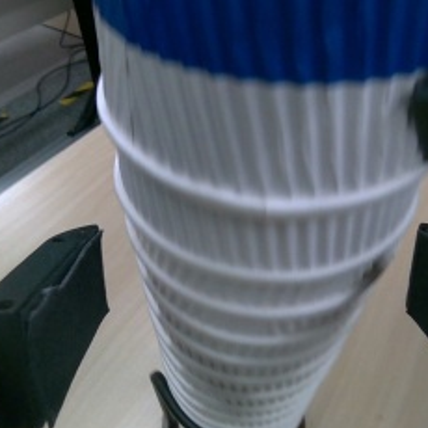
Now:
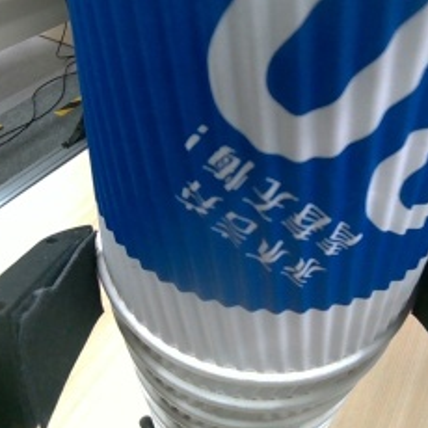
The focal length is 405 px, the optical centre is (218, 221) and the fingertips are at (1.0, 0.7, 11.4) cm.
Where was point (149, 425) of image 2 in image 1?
[158, 380]
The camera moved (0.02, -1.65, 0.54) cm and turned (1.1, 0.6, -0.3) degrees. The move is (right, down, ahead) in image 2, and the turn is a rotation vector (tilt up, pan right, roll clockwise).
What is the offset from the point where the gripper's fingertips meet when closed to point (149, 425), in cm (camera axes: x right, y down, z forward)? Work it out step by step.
Same point in image 1: (158, 380)
Lens distortion: small
With the camera's turn undone = (158, 380) rotated by (-1.1, -0.6, 0.3) degrees = (152, 389)
Parallax in y = 389 − 425 = -36 px
Pixels from centre = 389 − 221 = 168 px
Depth = (focal length × move down − pixels from centre × move ahead) / parallax = (405 × (-1.65) − 168 × 0.54) / (-36) = (-668.25 − 90.72) / (-36) = -758.97 / (-36) = 21.1 cm
Right of the camera = (x − centre x) × depth / focal length = (149 − 218) × 21.1 / 405 = -3.6 cm
Down from the camera = (y − centre y) × depth / focal length = (425 − 221) × 21.1 / 405 = 10.6 cm
From the fingertips = (right, down, depth) − fingertips = (-3.6, 10.6, 21.1) − (1.0, 0.7, 11.4) = (-4.6, 9.9, 9.7) cm
Would the fingertips close on that exact spot? no
